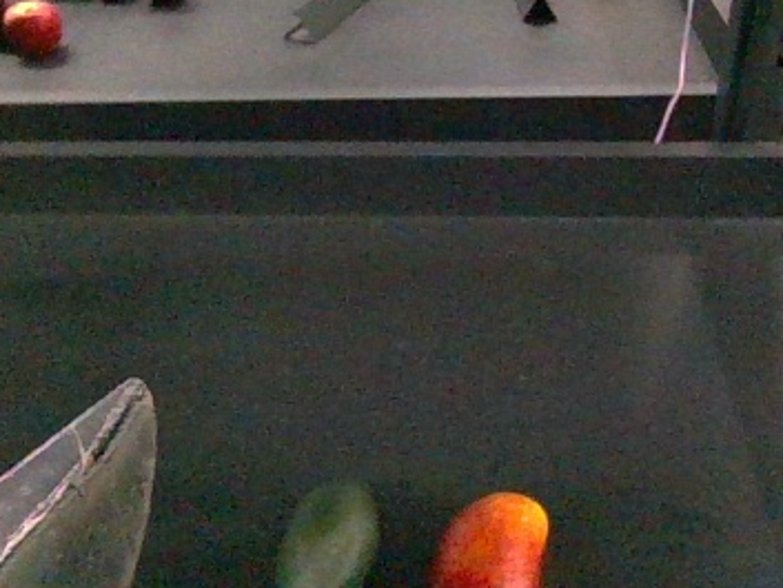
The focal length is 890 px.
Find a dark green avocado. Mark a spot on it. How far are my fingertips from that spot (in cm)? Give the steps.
Where the fingertips would meet: pixel (513, 419), depth: about 10.0 cm
Dark green avocado: pixel (327, 558), depth: about 49.2 cm
Ahead = object depth - fingertip depth = 49.2 - 10.0 = 39.2 cm
Right of the fingertips: about -7.3 cm
Down from the fingertips: about 16.6 cm
Straight-line distance = sqrt(ahead^2 + right^2 + down^2) = sqrt(39.2^2 + (-7.3)^2 + 16.6^2) = 43.2 cm
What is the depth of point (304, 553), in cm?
49.3
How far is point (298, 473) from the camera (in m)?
0.589
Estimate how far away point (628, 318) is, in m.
0.727
